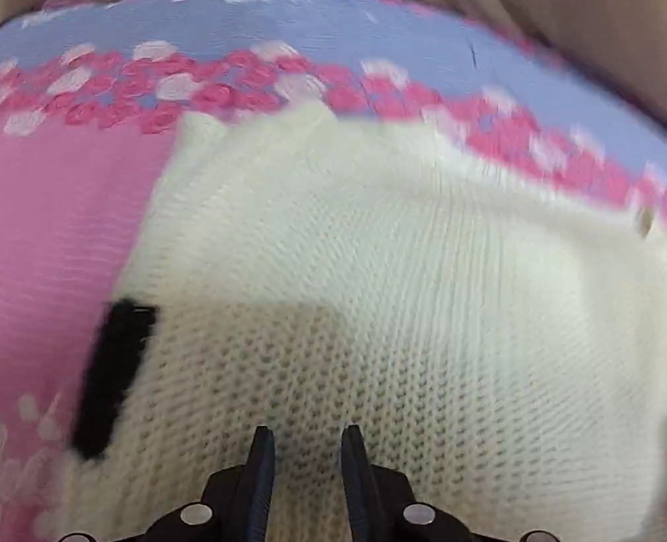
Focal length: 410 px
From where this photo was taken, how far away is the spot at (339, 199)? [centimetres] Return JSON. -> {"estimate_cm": 21.5}
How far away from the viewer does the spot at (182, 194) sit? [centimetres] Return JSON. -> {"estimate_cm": 20.4}
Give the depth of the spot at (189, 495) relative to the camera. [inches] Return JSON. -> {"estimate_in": 4.7}
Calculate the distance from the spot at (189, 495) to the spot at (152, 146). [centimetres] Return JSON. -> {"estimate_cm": 20.1}
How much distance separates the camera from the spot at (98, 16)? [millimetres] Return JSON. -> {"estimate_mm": 340}
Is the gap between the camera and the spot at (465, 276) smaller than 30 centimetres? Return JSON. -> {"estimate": true}
